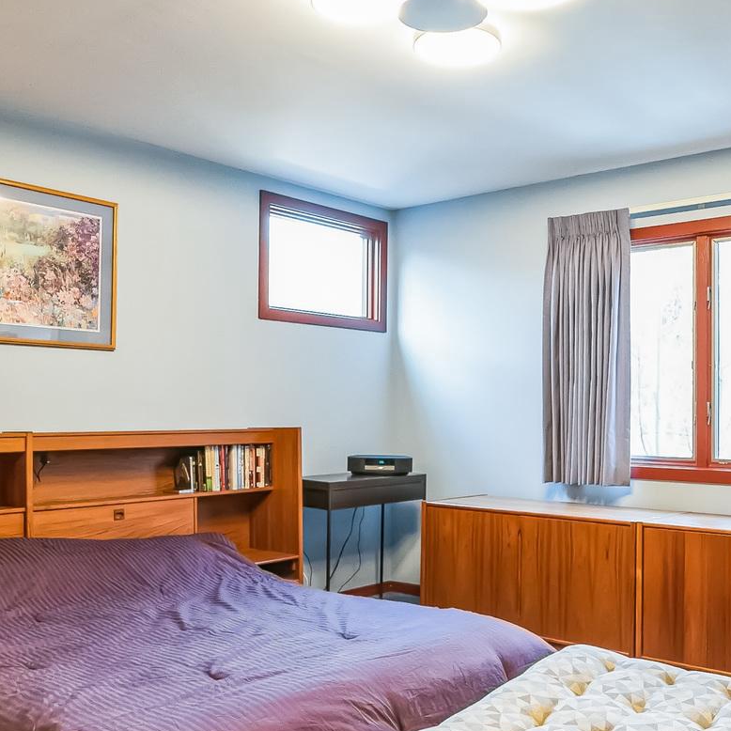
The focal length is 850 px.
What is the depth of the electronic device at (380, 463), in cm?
506.0
